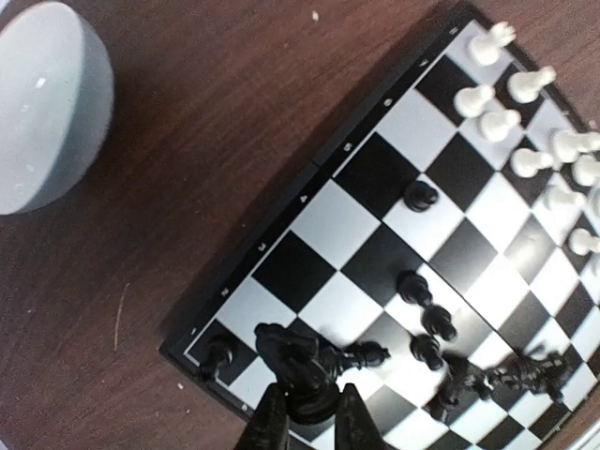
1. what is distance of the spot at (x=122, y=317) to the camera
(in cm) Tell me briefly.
Along the camera's viewing axis, the spot at (x=122, y=317) is 18.3 cm out.
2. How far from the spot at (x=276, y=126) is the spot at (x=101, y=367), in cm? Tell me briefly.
A string stretched from the spot at (x=101, y=367) to the spot at (x=276, y=126) would measure 21.2 cm.
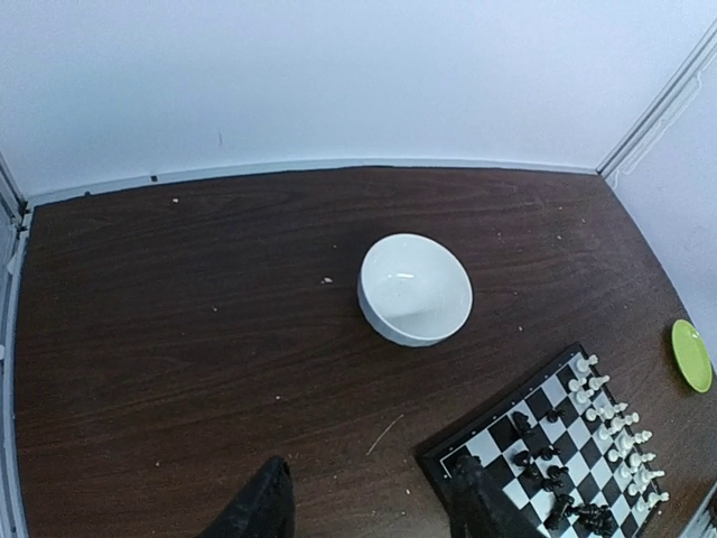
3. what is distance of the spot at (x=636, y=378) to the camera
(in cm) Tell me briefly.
Along the camera's viewing axis, the spot at (x=636, y=378) is 47.6 cm out.
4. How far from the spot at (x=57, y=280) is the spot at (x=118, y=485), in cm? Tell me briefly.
A string stretched from the spot at (x=118, y=485) to the spot at (x=57, y=280) would measure 22.9 cm.
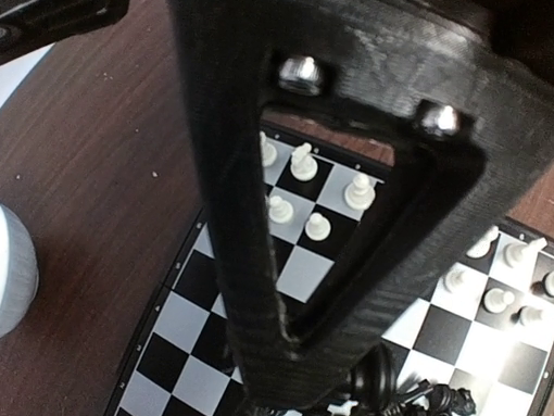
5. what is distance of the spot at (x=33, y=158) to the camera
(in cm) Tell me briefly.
Along the camera's viewing axis, the spot at (x=33, y=158) is 33.1 cm out.
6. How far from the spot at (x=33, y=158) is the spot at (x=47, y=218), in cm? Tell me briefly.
A string stretched from the spot at (x=47, y=218) to the spot at (x=33, y=158) would measure 8.2 cm.
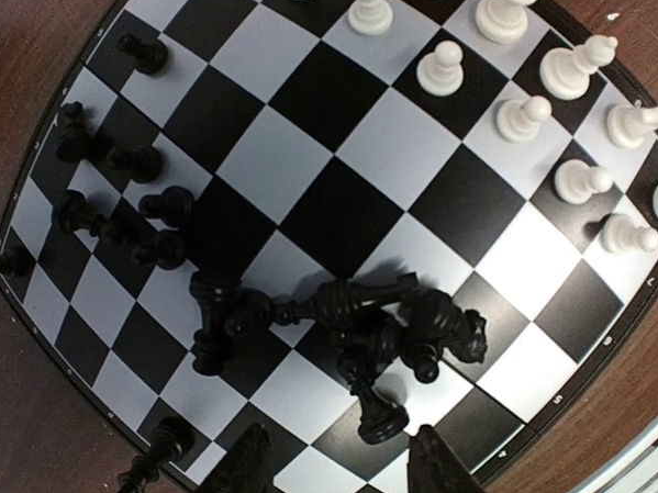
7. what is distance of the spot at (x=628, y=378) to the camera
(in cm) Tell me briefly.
Along the camera's viewing axis, the spot at (x=628, y=378) is 13.2 cm out.
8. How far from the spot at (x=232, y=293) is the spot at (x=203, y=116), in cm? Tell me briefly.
A string stretched from the spot at (x=203, y=116) to the spot at (x=232, y=293) would measure 6.8 cm.
